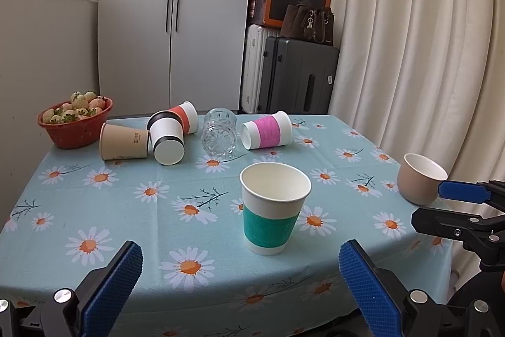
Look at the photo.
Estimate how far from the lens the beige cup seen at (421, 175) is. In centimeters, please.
36.2
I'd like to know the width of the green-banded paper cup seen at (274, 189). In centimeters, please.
6.1
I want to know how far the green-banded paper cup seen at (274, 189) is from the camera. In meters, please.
0.296
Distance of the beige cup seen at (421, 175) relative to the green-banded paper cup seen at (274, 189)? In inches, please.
11.0
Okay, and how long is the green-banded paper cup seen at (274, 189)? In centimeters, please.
10.4
